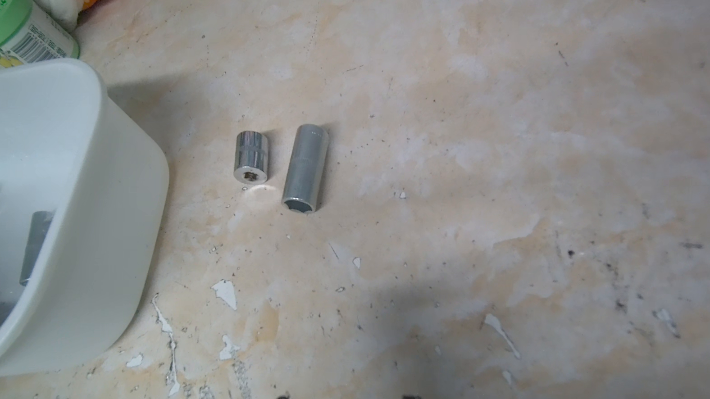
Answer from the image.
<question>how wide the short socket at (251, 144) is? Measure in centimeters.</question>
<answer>1.9 centimeters.</answer>
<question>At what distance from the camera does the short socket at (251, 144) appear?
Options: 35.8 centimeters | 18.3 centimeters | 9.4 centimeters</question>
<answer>18.3 centimeters</answer>
